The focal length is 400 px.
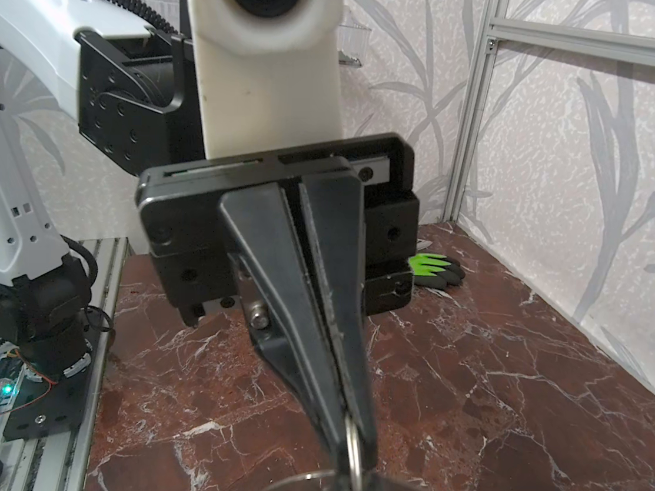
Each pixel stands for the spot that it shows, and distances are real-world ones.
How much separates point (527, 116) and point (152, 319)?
2.426 ft

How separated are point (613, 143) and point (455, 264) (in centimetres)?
30.7

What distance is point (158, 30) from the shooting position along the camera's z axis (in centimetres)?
27.0

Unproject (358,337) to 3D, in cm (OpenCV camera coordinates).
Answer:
(0.8, 2.3, 10.6)

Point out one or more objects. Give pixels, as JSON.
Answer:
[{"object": "keyring", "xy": [355, 453]}]

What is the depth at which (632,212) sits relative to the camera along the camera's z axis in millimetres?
576

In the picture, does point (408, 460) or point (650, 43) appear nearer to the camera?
point (408, 460)

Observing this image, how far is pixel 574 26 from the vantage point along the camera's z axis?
0.64 m

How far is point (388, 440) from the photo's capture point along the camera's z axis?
1.478ft

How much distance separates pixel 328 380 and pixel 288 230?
4.4 centimetres

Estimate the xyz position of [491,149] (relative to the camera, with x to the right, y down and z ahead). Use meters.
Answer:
(0.355, -0.193, 0.849)

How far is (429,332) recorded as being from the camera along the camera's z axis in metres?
0.61

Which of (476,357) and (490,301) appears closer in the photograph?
(476,357)

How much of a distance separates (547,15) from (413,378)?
2.071 ft

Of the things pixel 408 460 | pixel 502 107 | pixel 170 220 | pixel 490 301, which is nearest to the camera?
pixel 170 220

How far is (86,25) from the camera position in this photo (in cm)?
24.2

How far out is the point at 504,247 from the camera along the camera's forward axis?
83.4cm

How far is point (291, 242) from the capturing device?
4.72 inches
